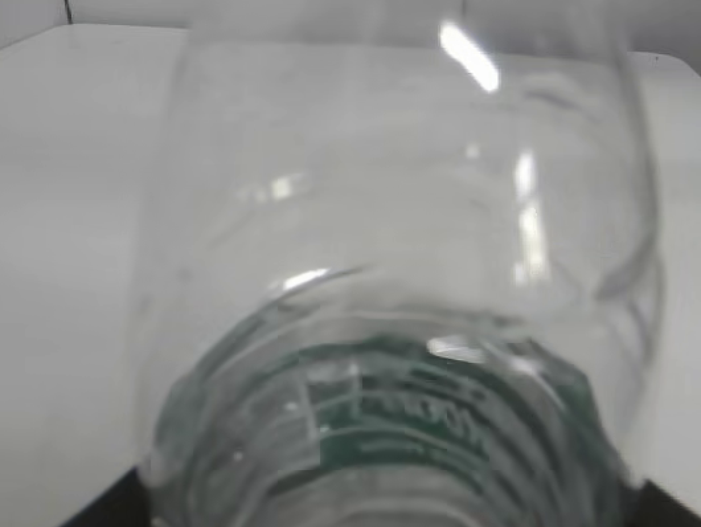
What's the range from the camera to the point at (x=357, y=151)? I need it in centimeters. 40.4
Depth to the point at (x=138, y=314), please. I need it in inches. 10.7
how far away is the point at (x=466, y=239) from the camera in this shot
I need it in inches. 12.5
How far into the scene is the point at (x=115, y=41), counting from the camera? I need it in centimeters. 63.7
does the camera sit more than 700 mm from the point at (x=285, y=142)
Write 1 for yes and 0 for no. 0
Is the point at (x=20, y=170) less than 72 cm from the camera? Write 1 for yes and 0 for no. 1
